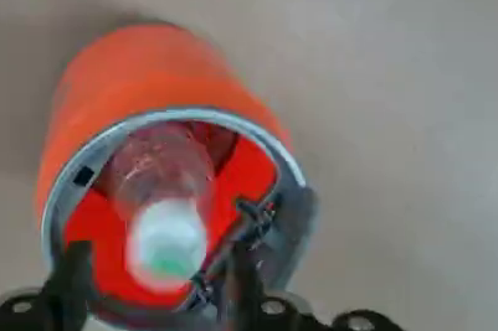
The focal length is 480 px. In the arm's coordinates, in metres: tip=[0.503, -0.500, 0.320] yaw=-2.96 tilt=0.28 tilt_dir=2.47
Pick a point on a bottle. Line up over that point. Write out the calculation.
Bottle: pixel (159, 169)
Spot straight below the gripper: (120, 52)
Error right in the picture ≈ 0.010 m
Error up in the picture ≈ -0.015 m
Picture right, in the arm's axes = (cos(yaw), sin(yaw)) = (cos(-2.96), sin(-2.96)) = (-0.984, -0.181)
Picture up, in the arm's axes = (-sin(yaw), cos(yaw)) = (0.181, -0.984)
Move = error right · picture right + error up · picture up = 0.010 · (-0.984, -0.181) + (-0.015) · (0.181, -0.984) = (-0.013, 0.013) m
Goal = tip + move = (0.503, -0.500) + (-0.013, 0.013) = (0.490, -0.487) m
Length of the move = √((-0.013)² + 0.013²) = 0.018 m
Lined up already (within 0.02 m)? 0.018 < 0.02, so yes
